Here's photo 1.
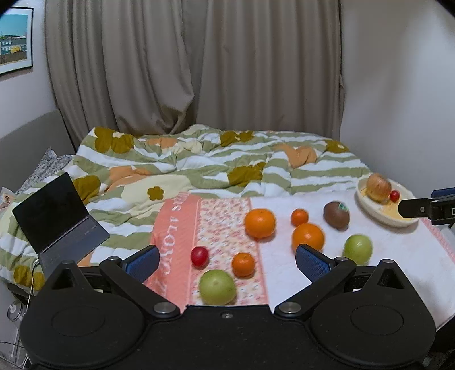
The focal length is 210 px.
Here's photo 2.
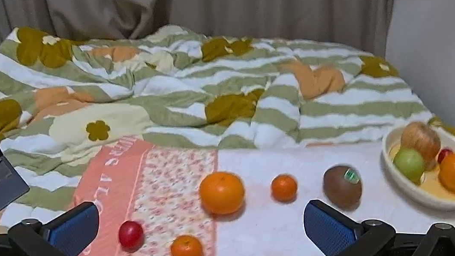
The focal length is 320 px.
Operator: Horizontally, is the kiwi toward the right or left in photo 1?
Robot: right
